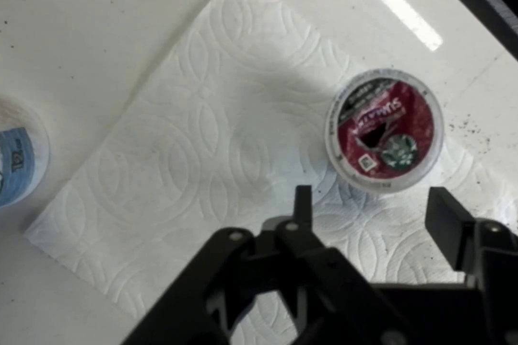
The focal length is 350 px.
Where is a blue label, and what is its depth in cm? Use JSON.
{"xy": [17, 162], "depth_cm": 16.0}
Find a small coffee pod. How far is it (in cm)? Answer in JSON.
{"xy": [403, 108], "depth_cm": 14.7}
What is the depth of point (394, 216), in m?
0.190
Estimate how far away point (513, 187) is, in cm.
19.3
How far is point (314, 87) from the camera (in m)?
0.189
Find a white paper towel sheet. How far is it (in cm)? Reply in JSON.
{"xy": [187, 158], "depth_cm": 18.7}
